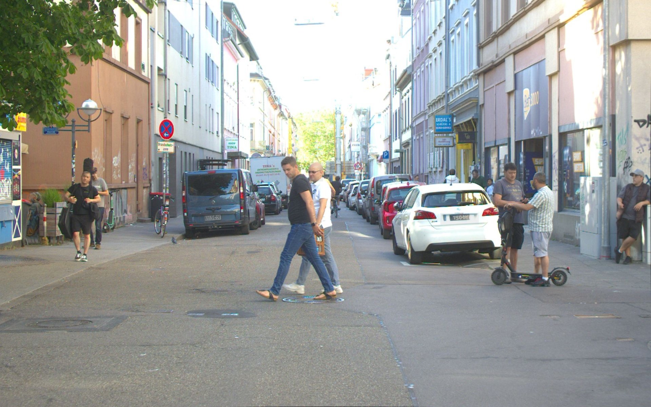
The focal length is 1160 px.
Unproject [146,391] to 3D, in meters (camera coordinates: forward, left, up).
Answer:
(8.45, 1.29, -1.39)

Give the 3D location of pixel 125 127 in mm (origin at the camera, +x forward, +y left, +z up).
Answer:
(35739, 6073, 2199)

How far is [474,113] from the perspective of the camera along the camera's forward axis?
43.8 metres

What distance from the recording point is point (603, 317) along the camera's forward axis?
13.2 meters

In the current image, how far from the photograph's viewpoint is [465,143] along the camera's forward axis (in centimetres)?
4895

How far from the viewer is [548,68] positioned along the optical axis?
2877 centimetres

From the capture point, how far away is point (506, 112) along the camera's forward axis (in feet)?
116

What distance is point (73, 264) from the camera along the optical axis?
2026 cm

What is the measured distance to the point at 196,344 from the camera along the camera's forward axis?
10.8 m

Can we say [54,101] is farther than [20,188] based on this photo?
No

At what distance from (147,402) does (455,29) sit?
147 feet

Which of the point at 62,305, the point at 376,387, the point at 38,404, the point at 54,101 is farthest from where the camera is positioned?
the point at 54,101

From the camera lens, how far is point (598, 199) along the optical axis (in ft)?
70.7

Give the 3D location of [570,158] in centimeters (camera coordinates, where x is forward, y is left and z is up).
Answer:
(2664, -566, 93)

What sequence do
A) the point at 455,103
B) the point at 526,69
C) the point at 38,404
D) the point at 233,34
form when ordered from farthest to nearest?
the point at 233,34 > the point at 455,103 > the point at 526,69 > the point at 38,404

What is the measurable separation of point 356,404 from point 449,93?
157ft

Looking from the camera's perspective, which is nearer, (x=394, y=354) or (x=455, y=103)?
(x=394, y=354)

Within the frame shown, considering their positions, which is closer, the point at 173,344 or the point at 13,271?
the point at 173,344

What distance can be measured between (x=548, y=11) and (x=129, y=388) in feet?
73.5

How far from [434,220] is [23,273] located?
749 centimetres

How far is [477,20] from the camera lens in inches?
1690

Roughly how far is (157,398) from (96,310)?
570cm

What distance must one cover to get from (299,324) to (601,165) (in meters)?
13.2
